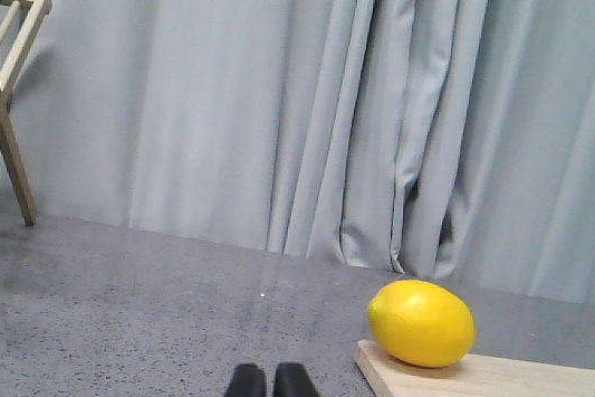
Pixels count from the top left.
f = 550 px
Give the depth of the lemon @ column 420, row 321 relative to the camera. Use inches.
15.7
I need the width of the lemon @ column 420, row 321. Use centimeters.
7.9
